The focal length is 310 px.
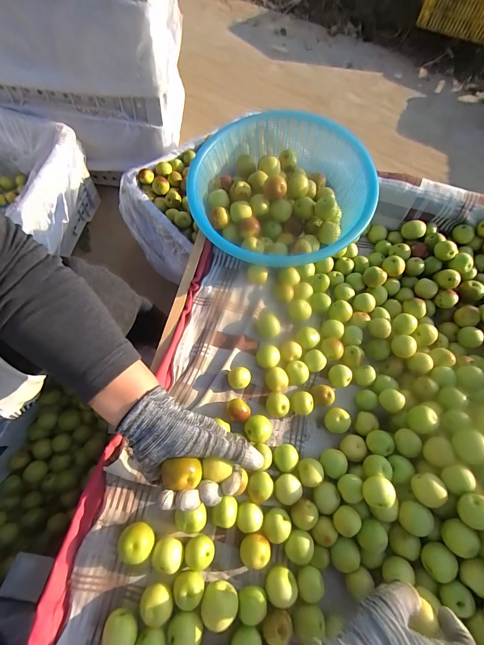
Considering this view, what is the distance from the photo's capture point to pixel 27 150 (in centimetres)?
75.4

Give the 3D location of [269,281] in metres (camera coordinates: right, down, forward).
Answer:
(0.046, -0.067, 0.501)

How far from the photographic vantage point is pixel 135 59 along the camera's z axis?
0.625 meters

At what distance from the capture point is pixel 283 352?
446 mm

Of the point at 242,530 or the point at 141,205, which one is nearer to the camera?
the point at 242,530

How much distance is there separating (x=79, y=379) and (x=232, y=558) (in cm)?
27.3

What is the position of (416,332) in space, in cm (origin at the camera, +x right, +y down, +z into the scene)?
(26.7, 1.6, 46.7)

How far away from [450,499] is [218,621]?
28.5cm

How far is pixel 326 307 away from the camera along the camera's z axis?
48.4 cm

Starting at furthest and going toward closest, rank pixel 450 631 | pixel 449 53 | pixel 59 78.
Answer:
pixel 449 53 → pixel 59 78 → pixel 450 631

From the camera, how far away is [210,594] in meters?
0.324

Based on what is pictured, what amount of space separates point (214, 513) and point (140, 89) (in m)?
0.822

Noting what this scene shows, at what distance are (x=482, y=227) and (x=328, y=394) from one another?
15.19 inches

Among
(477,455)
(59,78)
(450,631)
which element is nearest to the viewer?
(450,631)

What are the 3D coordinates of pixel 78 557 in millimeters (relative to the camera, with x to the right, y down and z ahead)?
(-179, 258, 339)

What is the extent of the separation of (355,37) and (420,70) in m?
0.303

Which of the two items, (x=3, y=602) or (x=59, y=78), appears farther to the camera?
(x=59, y=78)

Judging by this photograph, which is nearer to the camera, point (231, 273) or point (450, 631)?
point (450, 631)

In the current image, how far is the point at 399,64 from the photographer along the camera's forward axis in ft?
3.964

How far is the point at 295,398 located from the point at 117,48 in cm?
75.2

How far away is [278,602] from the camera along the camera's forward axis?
0.331m

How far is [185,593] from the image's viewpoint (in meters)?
0.319

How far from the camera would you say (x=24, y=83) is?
0.645 m
